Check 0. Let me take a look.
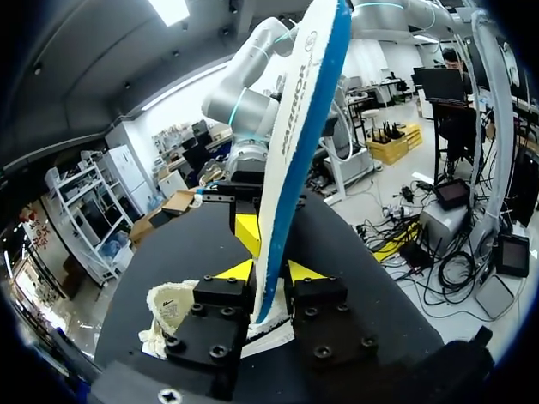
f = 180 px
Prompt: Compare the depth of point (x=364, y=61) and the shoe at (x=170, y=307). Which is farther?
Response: point (x=364, y=61)

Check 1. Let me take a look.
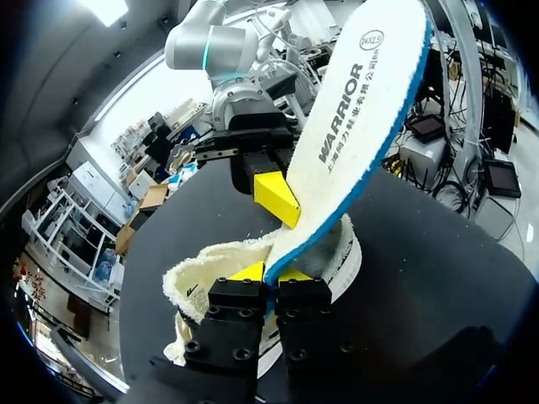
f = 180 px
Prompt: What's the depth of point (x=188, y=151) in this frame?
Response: 1.30 m

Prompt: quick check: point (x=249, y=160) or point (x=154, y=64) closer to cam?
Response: point (x=249, y=160)

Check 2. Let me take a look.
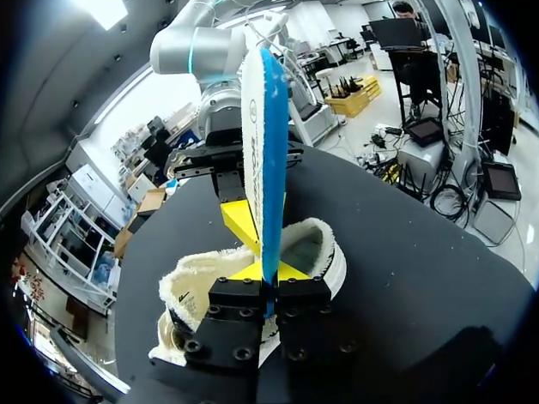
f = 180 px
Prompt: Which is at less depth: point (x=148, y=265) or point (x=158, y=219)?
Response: point (x=148, y=265)

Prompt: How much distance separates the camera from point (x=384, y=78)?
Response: 2.19 m

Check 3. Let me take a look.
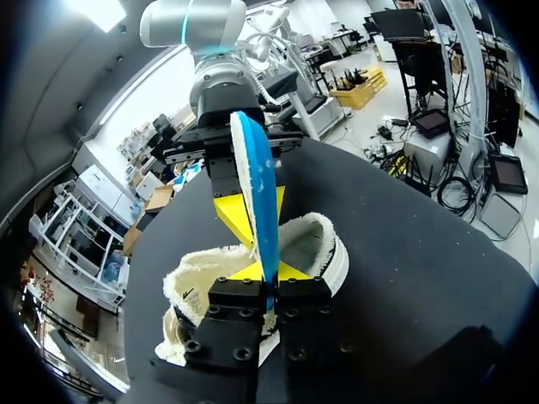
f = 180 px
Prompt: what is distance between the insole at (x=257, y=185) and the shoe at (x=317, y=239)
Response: 0.12 m

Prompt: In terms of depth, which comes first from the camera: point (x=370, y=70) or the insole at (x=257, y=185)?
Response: the insole at (x=257, y=185)

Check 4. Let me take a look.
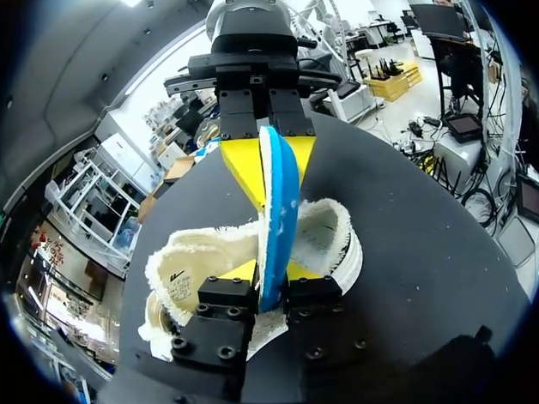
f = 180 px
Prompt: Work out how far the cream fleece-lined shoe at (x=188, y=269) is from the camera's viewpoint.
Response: 0.11 m

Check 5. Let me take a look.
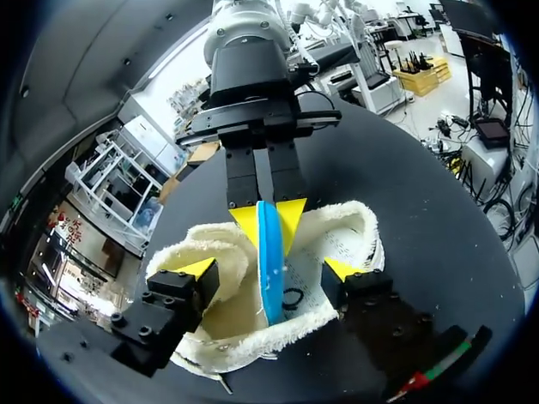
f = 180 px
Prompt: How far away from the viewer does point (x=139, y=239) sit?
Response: 2.53 m

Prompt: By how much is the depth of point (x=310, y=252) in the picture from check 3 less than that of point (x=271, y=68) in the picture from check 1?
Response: 1.46 m

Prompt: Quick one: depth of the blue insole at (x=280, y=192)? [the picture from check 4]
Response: 0.07 m

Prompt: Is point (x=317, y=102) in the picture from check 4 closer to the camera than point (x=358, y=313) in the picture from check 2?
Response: no

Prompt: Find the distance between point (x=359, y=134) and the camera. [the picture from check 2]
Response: 1.52 m

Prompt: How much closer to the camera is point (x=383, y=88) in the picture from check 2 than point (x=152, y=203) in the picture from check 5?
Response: 0.86 m

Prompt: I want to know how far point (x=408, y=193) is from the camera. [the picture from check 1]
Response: 0.18 m

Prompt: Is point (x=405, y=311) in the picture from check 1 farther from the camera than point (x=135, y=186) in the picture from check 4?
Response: no

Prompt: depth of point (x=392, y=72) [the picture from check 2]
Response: 2.27 m

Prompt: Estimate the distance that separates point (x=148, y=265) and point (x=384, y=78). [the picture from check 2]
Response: 3.82 m

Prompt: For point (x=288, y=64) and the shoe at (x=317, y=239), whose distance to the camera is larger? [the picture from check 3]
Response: point (x=288, y=64)

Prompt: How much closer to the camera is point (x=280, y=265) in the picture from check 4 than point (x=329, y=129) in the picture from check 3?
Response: 1.54 m

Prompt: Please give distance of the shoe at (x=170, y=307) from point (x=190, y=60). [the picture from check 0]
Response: 4.82 m

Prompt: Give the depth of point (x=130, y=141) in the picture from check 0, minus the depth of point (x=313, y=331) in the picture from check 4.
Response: 3.30 m

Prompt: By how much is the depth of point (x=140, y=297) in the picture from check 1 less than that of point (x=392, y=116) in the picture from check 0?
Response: 2.85 m

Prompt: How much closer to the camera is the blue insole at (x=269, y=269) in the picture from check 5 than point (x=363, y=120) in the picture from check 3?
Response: 1.42 m

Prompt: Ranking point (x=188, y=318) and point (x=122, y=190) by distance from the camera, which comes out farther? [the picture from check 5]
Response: point (x=122, y=190)

